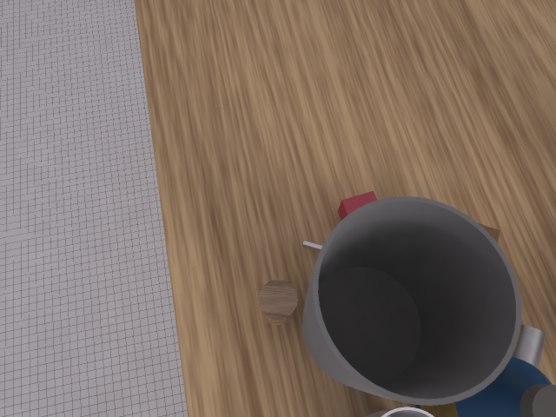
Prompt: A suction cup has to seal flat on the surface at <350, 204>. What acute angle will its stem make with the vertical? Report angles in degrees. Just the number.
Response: 0

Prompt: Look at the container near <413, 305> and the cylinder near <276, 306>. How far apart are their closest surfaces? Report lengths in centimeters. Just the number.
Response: 0.6

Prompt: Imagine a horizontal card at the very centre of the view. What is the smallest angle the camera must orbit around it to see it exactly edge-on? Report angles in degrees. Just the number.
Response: 69

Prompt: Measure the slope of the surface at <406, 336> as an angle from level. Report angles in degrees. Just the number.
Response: 0

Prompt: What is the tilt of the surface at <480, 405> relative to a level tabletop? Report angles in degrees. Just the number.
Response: 60

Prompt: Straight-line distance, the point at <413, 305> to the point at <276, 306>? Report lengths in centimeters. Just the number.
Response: 13.9

